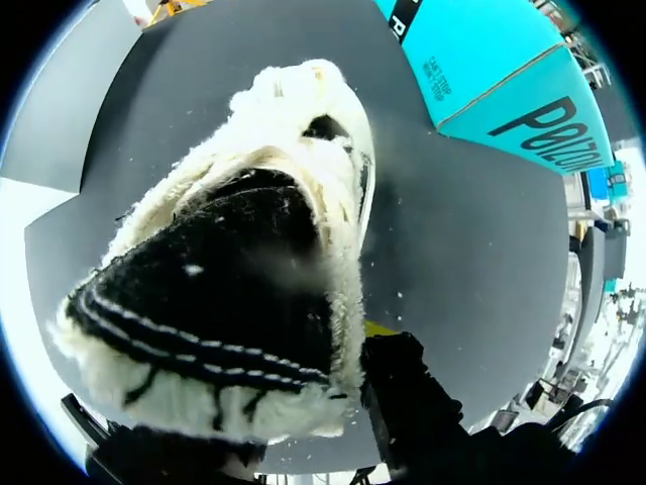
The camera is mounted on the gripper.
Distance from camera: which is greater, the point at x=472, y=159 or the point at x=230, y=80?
The point at x=472, y=159.

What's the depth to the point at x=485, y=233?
165 mm.

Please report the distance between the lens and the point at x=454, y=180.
160 mm.

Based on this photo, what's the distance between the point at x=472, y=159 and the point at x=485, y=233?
75 mm.

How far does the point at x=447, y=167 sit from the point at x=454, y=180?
13 mm.

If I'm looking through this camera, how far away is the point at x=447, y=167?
160 mm.

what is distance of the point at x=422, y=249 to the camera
156 mm.

